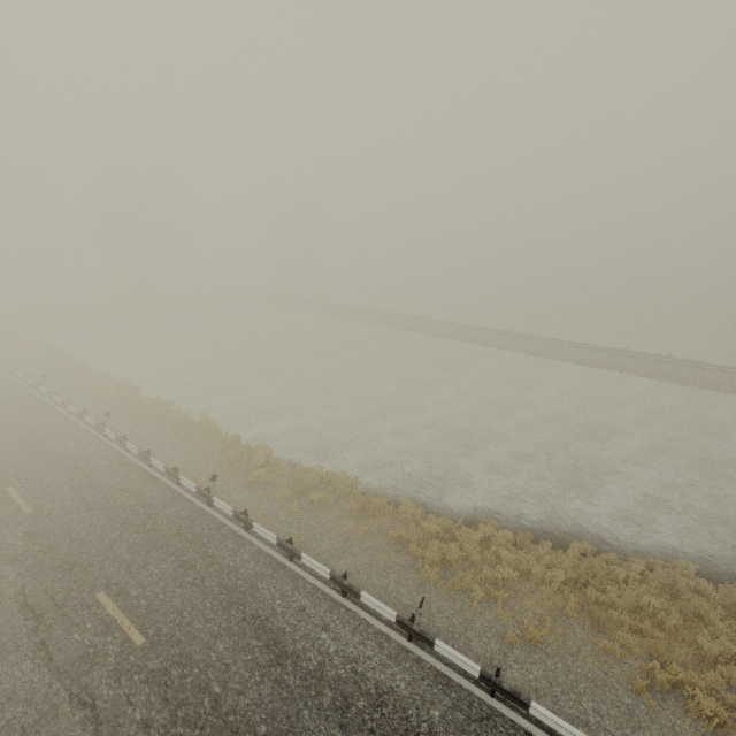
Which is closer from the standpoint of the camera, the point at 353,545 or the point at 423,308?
the point at 353,545

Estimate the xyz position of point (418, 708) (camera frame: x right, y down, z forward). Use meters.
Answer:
(1.03, 7.01, 7.56)

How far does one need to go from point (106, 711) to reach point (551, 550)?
12271 mm

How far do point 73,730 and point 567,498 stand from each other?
1600 cm

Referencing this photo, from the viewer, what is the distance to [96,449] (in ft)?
53.1

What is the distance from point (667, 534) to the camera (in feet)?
43.4

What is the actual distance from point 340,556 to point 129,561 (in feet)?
20.1

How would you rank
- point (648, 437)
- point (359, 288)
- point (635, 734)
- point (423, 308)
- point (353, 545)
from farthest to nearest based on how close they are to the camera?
point (359, 288), point (423, 308), point (648, 437), point (353, 545), point (635, 734)

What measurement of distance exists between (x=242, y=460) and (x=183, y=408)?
7.86 metres

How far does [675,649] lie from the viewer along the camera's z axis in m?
9.20

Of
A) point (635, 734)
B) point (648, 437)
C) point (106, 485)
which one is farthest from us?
point (648, 437)

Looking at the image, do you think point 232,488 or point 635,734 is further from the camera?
point 232,488

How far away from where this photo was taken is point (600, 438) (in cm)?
1988

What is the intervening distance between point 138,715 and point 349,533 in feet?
21.4

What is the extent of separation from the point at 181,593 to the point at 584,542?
12.3m

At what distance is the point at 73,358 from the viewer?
2791 centimetres

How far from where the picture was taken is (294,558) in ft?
36.8

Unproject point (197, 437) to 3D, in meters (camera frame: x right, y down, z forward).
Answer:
(-8.24, 3.36, 17.75)

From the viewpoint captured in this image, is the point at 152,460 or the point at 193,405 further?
the point at 193,405

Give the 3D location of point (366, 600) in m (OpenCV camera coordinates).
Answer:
(-0.04, 5.78, 9.13)

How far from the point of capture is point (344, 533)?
12305mm
